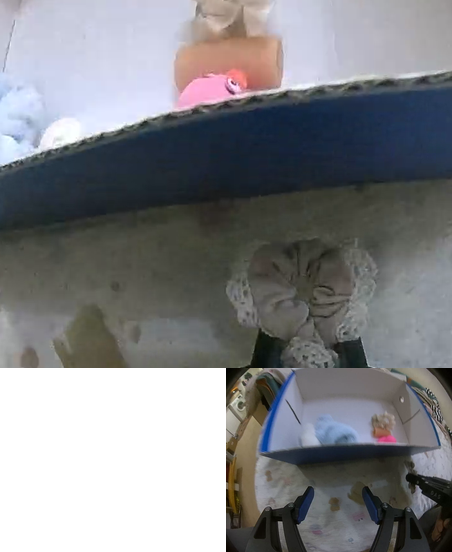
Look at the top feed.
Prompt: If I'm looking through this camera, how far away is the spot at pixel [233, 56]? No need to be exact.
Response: 0.17 meters.

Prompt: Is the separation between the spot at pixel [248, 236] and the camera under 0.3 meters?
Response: Yep.

